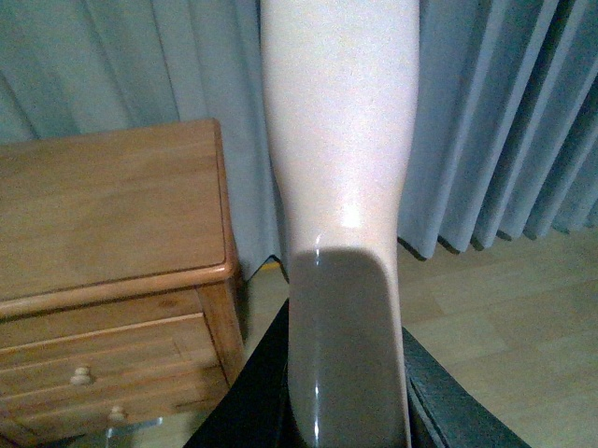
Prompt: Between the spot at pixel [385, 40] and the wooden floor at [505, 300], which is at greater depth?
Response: My answer is the wooden floor at [505, 300].

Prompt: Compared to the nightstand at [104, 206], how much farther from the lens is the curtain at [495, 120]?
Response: By about 31.9 cm.

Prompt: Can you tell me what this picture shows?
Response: A long, glossy white object with a black end is seen up close in front of a brown wooden cabinet with drawers, a pale blue-grey curtain and a light brown floor, with black gripper fingers at the bottom edge.

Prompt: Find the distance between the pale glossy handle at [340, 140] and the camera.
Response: About 7.9 cm.

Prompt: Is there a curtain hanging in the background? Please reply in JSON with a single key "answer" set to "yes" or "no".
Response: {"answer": "yes"}

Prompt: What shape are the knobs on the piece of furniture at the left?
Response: The knobs are rounded.

